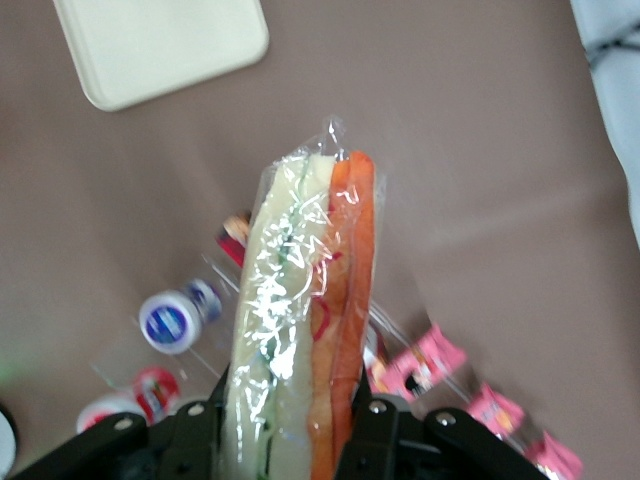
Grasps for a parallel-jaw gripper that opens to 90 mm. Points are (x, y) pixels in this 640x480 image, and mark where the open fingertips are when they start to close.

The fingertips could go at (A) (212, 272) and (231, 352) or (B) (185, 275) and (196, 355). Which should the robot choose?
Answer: B

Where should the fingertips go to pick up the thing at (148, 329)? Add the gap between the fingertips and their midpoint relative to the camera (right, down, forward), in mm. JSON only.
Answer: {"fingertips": [[158, 284], [201, 348]], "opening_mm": 81, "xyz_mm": [-153, 81, 408]}

